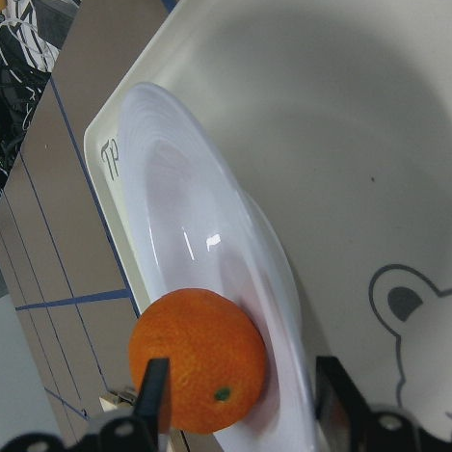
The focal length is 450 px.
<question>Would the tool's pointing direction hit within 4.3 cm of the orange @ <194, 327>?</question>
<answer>Yes.</answer>
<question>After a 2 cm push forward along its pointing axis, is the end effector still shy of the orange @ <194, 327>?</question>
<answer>Yes.</answer>
